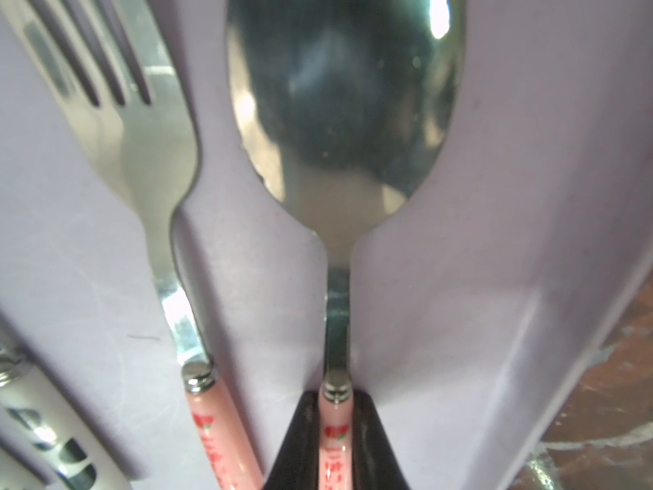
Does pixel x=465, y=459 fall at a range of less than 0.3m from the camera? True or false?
true
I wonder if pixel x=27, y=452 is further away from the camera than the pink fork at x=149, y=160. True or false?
true
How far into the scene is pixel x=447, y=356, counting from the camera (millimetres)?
It's 83mm away.
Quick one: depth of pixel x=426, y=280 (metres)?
Roughly 0.070m.
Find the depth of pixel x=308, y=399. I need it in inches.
Somewhere near 3.5in.
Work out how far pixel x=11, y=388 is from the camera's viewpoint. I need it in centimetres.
8.6cm from the camera.
